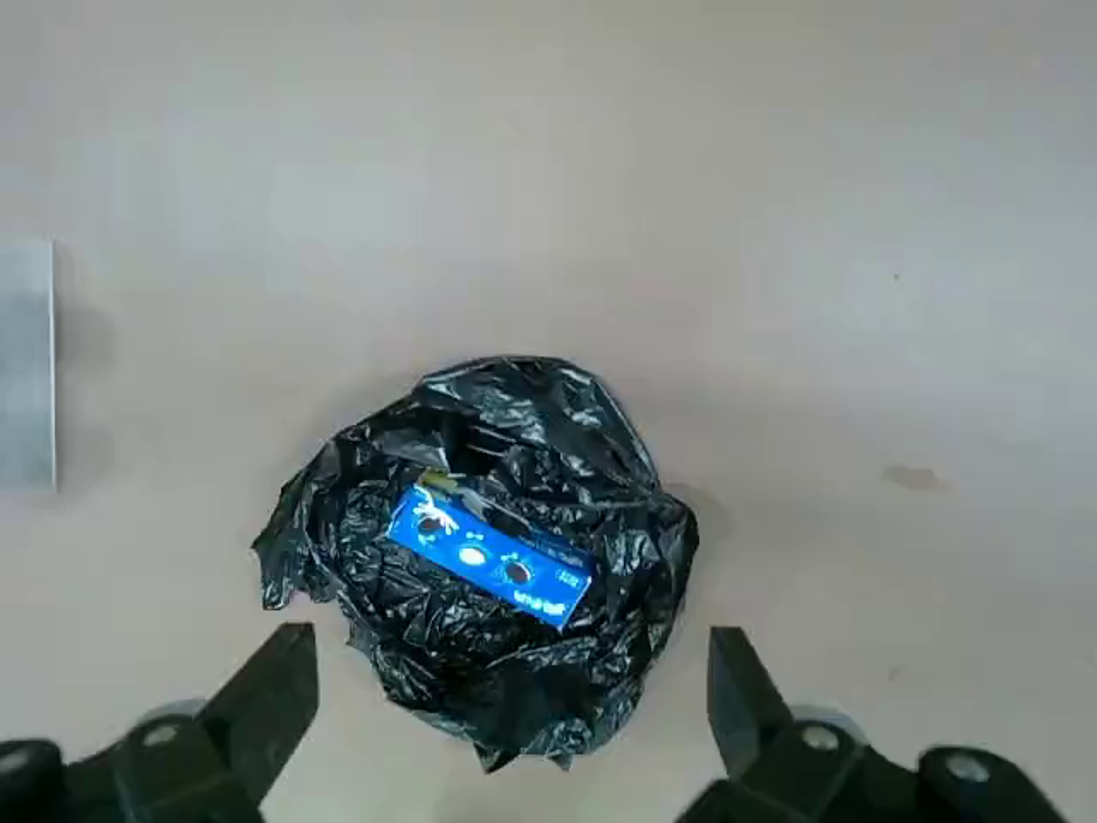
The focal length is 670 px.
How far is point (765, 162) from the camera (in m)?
0.58
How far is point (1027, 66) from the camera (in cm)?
56.9
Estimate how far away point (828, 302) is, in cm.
60.2
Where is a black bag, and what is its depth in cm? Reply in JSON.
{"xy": [566, 465], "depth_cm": 52.3}
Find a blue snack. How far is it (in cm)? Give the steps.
Pixel: (489, 547)
Opposite edges: (402, 499), (581, 596)
Size in pixels = sqrt((581 - 402)^2 + (596 - 499)^2) = 204 px
Real size ≈ 17.6 cm
Distance from the camera = focal length * real size / size in pixels = 670 * 17.6 / 204 = 57.8 cm
